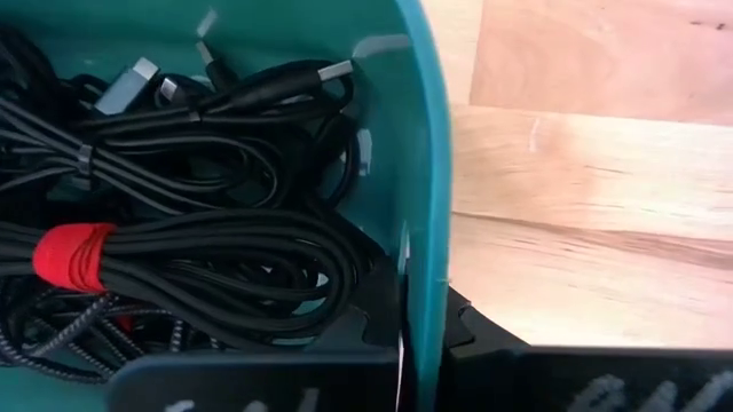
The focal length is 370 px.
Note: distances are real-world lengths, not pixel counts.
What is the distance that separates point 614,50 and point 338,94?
10.9 centimetres

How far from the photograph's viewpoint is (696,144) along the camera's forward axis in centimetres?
14.3

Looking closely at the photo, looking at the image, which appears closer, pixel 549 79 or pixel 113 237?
pixel 113 237

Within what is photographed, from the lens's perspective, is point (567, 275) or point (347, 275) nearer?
point (347, 275)

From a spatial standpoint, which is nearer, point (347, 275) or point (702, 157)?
point (347, 275)

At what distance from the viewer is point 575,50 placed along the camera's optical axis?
14.6cm

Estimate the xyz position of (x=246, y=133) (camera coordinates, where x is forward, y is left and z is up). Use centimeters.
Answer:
(14.1, 4.4, 2.9)

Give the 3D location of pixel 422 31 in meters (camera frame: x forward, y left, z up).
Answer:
(0.065, -0.010, 0.031)

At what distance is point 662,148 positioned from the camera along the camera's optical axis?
0.478ft

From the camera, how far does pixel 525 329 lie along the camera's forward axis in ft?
0.56

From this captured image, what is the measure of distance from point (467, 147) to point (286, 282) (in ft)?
0.31

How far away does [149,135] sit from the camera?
139mm

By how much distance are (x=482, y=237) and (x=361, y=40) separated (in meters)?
0.10

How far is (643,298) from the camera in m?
0.16

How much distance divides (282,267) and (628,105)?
148 millimetres

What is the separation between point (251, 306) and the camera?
0.415 ft

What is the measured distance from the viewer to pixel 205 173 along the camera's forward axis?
14.9cm
